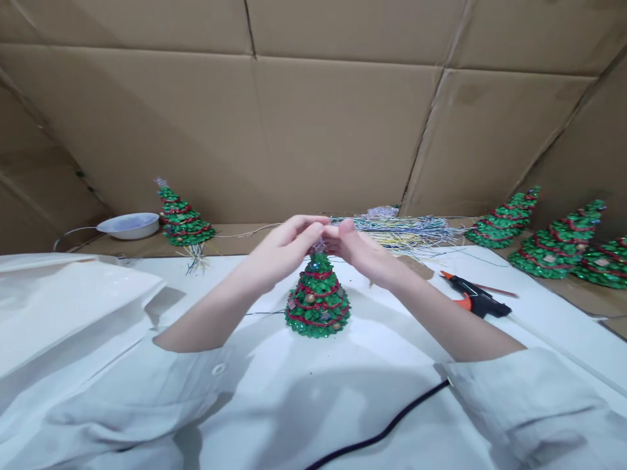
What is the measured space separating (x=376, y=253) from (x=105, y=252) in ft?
2.094

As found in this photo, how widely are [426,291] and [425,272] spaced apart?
0.244m

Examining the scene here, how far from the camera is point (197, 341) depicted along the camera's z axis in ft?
0.590

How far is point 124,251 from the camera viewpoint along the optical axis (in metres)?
0.523

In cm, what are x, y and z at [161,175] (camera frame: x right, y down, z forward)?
(-40.2, -21.2, 59.6)

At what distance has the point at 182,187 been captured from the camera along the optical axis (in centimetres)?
59.7

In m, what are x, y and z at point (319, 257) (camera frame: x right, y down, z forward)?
(0.008, 0.033, 0.232)

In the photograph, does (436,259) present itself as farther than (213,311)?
Yes

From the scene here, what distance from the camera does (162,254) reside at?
1.627 feet

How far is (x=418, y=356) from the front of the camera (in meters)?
0.257

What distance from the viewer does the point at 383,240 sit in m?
0.481

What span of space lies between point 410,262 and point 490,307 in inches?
6.47

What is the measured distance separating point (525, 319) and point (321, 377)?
330mm

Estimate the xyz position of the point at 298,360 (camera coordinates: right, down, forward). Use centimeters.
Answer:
(-1.9, 21.6, 26.7)

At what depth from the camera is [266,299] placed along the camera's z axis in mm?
352

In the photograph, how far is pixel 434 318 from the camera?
19.1 cm

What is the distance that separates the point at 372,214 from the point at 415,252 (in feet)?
0.817

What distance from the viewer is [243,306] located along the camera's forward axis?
183mm

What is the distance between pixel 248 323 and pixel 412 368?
0.241 meters
